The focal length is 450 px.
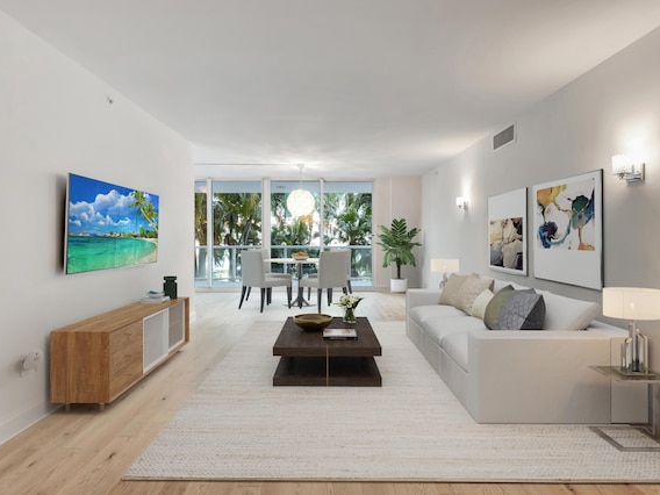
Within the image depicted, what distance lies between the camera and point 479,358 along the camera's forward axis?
9.56ft

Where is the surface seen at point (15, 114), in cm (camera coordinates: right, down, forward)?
(-198, -84, 285)

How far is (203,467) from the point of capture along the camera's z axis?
238cm

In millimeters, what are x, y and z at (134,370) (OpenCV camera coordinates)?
(-1531, 958, 3515)

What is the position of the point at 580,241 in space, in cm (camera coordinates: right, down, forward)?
(205, -5, 364)

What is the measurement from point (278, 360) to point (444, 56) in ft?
10.1

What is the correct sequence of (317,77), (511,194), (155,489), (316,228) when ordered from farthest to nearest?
(316,228)
(511,194)
(317,77)
(155,489)

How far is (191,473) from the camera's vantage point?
7.62ft

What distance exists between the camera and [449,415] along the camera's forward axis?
3.07 metres

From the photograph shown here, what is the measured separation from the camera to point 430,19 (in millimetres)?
2723

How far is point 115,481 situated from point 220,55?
2781mm

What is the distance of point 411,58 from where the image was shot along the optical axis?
10.9ft

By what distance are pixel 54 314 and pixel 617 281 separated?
4073 millimetres

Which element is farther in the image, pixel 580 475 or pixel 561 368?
pixel 561 368

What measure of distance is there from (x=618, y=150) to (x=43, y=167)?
4068mm

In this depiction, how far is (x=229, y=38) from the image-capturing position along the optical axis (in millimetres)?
3003

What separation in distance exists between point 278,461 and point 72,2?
2.82m

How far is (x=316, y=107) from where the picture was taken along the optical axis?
4.58 meters

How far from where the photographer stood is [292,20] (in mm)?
2743

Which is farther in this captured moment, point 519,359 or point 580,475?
point 519,359

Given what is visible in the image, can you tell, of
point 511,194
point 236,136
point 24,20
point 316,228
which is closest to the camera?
point 24,20

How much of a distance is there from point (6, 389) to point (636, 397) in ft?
13.1
